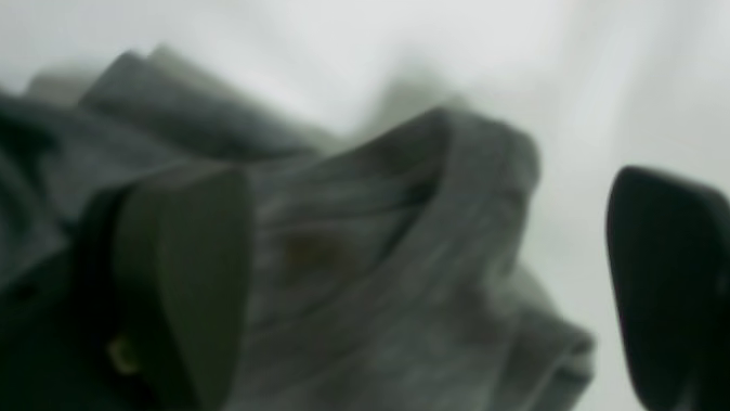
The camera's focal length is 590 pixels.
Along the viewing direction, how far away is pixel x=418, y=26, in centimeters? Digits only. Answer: 23.3
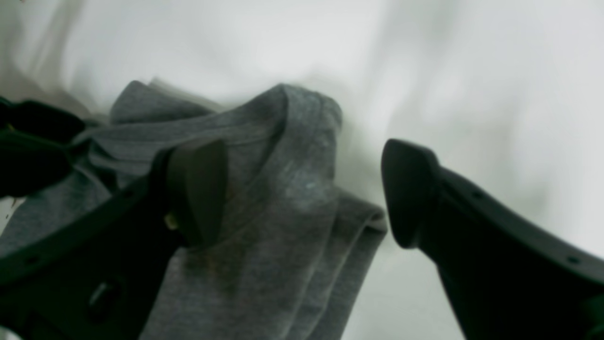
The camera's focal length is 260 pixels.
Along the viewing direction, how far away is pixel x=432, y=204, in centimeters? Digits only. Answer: 7.5
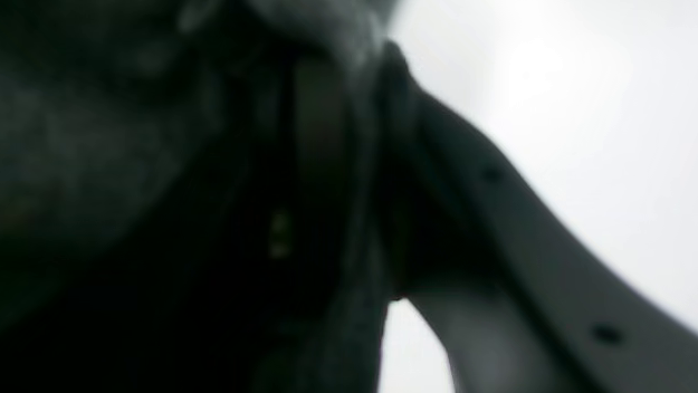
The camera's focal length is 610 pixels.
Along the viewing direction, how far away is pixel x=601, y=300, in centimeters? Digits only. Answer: 6.6
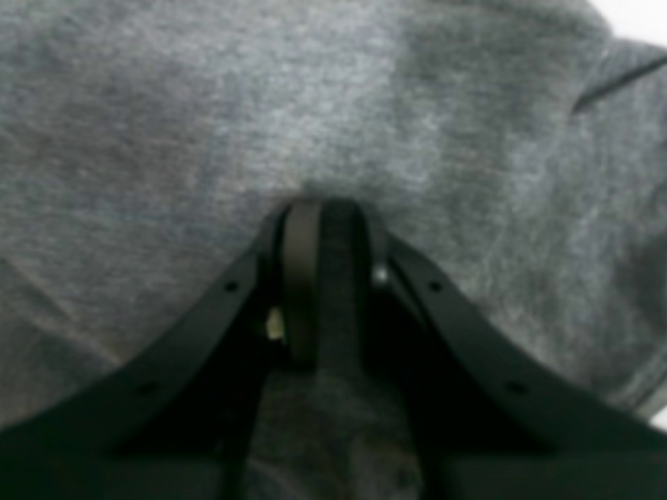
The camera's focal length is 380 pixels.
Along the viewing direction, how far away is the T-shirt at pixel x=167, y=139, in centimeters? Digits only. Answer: 11.9
